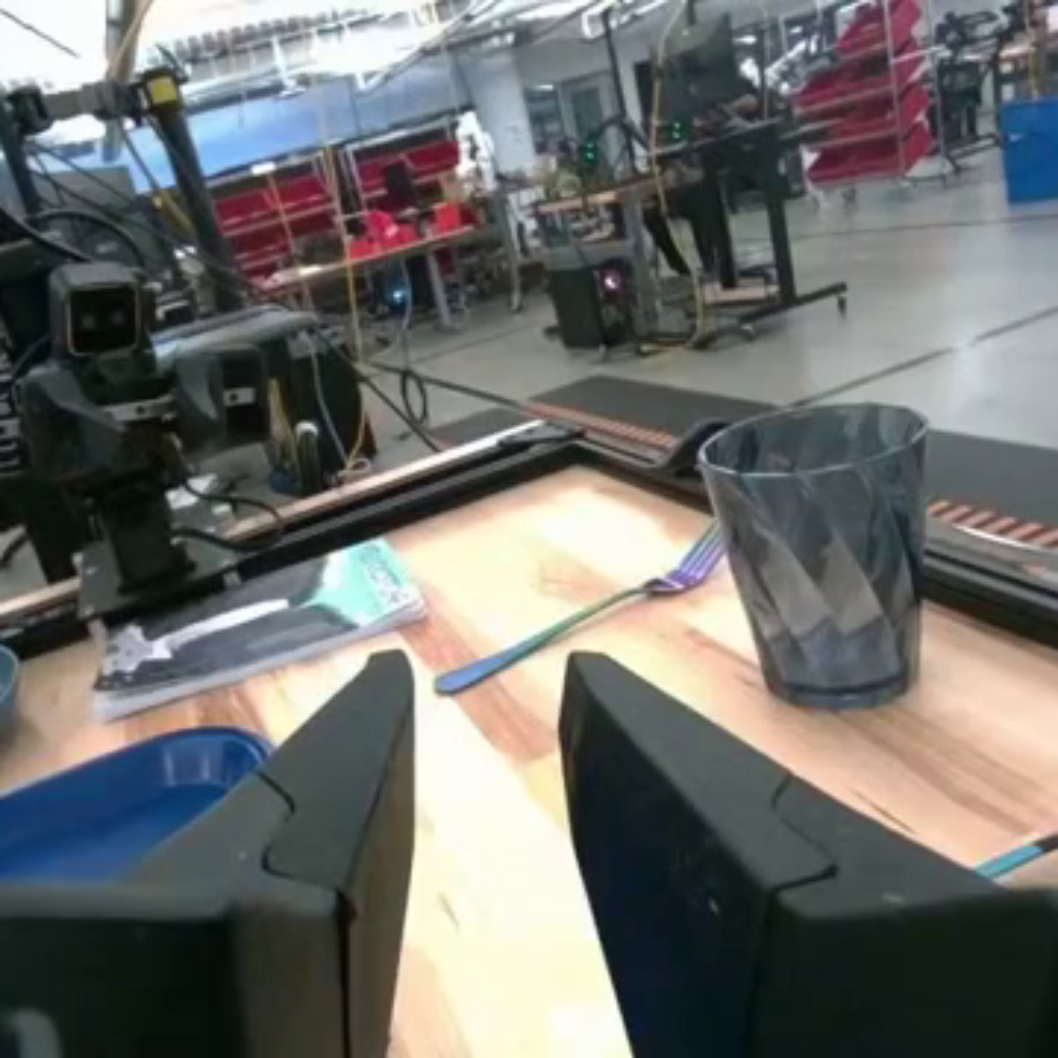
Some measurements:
| longest side of the cup | 13.2 cm. |
| the fork depth from viewpoint | 58.2 cm. |
| viewer distance to the cup | 37.8 cm. |
